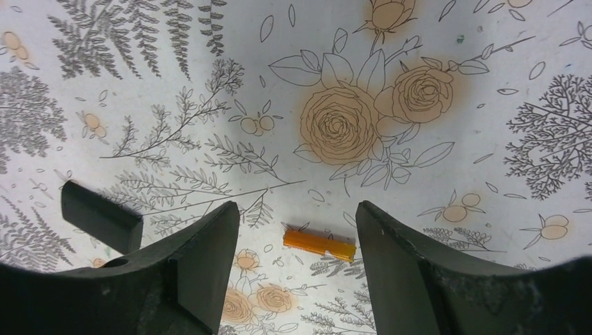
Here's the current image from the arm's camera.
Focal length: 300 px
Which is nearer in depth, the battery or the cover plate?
The battery.
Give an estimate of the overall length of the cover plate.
It comes to about 6.6 centimetres.
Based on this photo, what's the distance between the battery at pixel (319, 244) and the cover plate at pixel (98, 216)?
Roughly 16.1 centimetres in a straight line.
